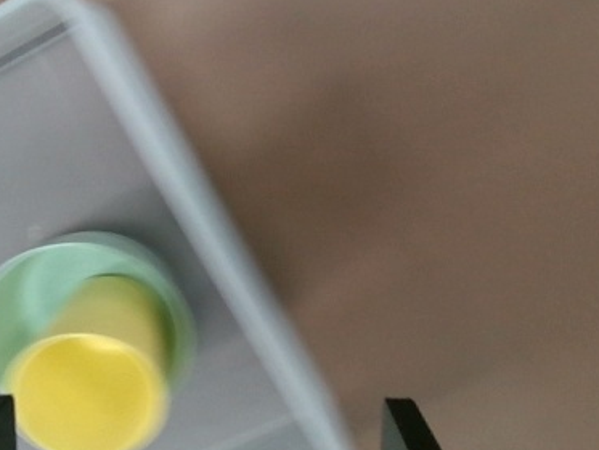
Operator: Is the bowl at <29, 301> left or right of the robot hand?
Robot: Left
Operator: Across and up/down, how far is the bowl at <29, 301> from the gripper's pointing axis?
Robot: 120 mm left, then 36 mm down
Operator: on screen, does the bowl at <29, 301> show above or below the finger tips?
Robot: Above
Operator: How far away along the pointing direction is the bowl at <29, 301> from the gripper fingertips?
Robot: Roughly 214 mm
